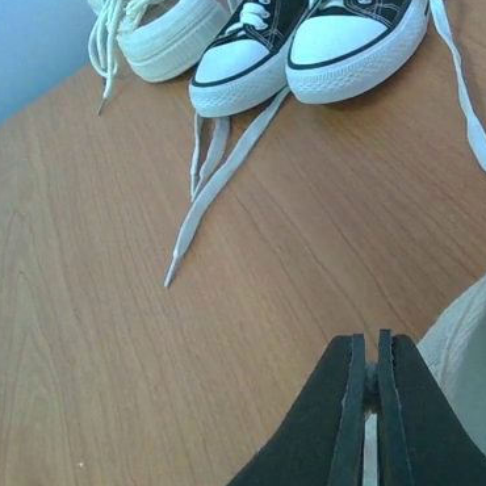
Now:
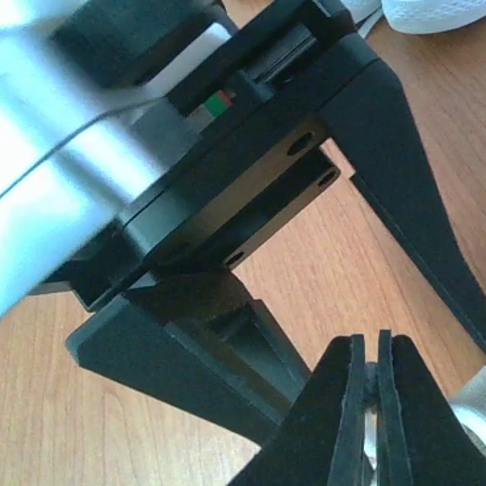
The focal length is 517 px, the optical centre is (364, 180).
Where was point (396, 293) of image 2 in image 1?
[319, 338]
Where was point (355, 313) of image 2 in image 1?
[283, 363]
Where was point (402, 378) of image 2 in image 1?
on the gripper
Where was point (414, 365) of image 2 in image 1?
on the gripper
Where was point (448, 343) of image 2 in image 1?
hidden
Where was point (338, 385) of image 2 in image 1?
on the gripper
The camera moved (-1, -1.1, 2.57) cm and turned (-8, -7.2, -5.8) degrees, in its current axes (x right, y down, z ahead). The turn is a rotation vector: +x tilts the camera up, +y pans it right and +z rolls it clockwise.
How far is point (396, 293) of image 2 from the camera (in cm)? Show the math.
Same point in image 1: (319, 338)
Lens distortion: small
Without the rotation = (319, 338) rotated by (8, 7.2, 5.8) degrees = (373, 259)
Shift in y = 259 − 293 = -34 px
Pixels from centre = 259 − 180 = 79 px
Depth = (focal length × move down − pixels from centre × move ahead) / shift = (517 × (-1.1) − 79 × 2.57) / (-34) = (-568.7 − 203.03) / (-34) = -771.73 / (-34) = 22.7 cm
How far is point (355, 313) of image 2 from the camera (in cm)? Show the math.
Same point in image 1: (283, 363)
Lens distortion: small
Without the rotation = (283, 363) rotated by (8, 7.2, 5.8) degrees = (337, 278)
Shift in y = 278 − 313 = -35 px
Pixels from centre = 278 − 180 = 98 px
Depth = (focal length × move down − pixels from centre × move ahead) / shift = (517 × (-1.1) − 98 × 2.57) / (-35) = (-568.7 − 251.86) / (-35) = -820.56 / (-35) = 23.4 cm
